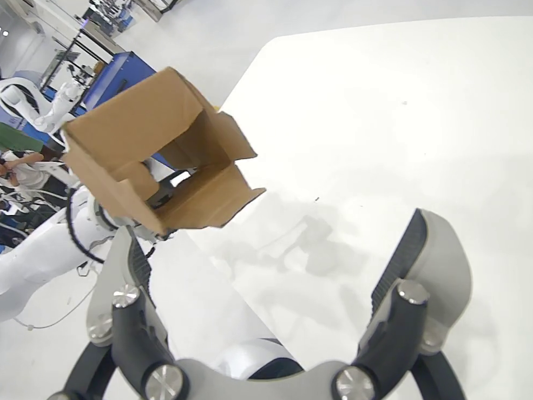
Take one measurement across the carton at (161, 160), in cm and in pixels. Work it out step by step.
Physical span ≈ 9.7 cm
Edge pixels: (120, 93), (204, 228)
Span in the image = √((204 − 120)² + (228 − 93)²) = 159 px
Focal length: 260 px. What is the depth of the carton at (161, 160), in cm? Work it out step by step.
Depth = focal length × physical span / span in the image = 260 × 9.7 / 159 = 15.9 cm
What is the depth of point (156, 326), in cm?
8.3
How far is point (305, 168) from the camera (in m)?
0.48
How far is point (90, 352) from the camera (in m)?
0.08
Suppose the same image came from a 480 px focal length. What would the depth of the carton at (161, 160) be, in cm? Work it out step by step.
Depth = focal length × physical span / span in the image = 480 × 9.7 / 159 = 29.3 cm
